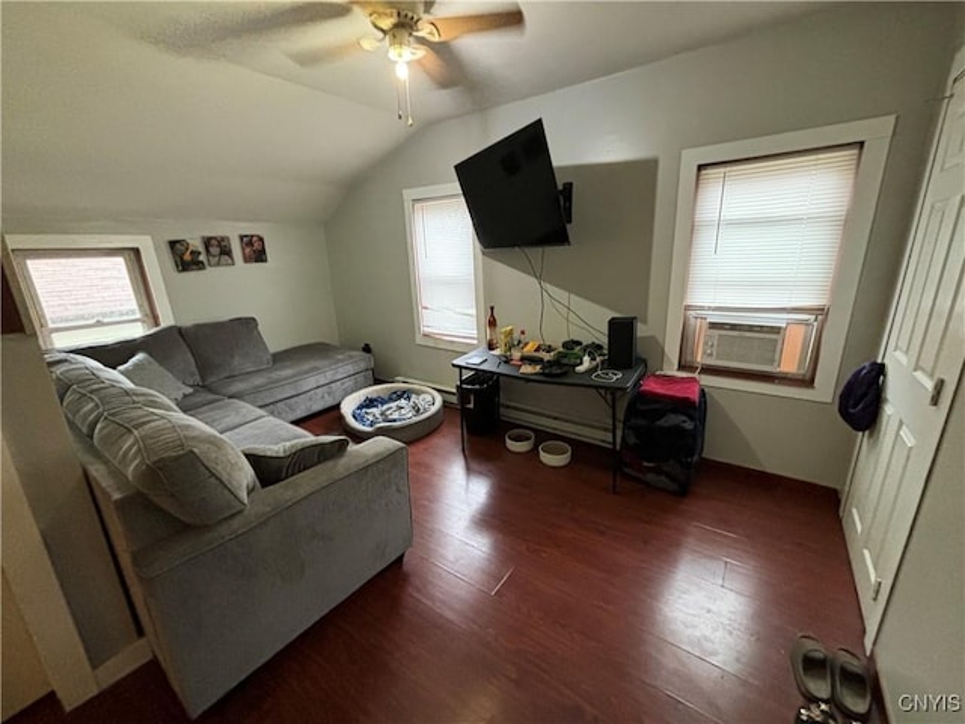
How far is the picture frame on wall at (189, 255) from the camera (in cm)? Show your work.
Edge pixels: (182, 238), (192, 271)
Real size ≈ 30.5 cm
Size in pixels = √((192 − 182)² + (271 − 238)²) = 34 px
Focal length ≈ 390 px
Distance from the camera = focal length × real size / size in pixels = 390 × 30.5 / 34 = 349.9 cm
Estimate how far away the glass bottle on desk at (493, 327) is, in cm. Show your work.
Edge pixels: (492, 304), (491, 350)
Real size ≈ 36.8 cm
Size in pixels = √((492 − 491)² + (350 − 304)²) = 46 px
Distance from the camera = focal length × real size / size in pixels = 390 × 36.8 / 46 = 312.0 cm
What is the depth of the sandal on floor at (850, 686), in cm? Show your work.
Edge pixels: (850, 650), (853, 723)
Real size ≈ 24.4 cm
Size in pixels = √((853 − 850)² + (723 − 650)²) = 73 px
Distance from the camera = focal length × real size / size in pixels = 390 × 24.4 / 73 = 130.4 cm
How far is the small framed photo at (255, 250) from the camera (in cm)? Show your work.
Edge pixels: (253, 233), (253, 264)
Real size ≈ 30.7 cm
Size in pixels = 264 − 233 = 31 px
Distance from the camera = focal length × real size / size in pixels = 390 × 30.7 / 31 = 386.2 cm
